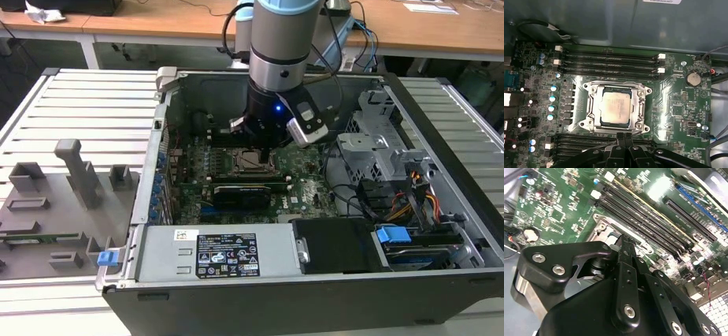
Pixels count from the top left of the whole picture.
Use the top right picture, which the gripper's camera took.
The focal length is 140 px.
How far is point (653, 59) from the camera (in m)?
0.208
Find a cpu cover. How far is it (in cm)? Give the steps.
Location: (594, 105)
Edge pixels: (613, 134), (616, 82)
Apparent span = sqrt((616 - 613)^2 + (134 - 82)^2) = 52 px
Physical span ≈ 7.6 cm
Depth = focal length * physical span / apparent span = 140 * 7.6 / 52 = 20.5 cm
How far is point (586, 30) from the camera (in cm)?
17.6
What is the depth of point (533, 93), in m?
0.205
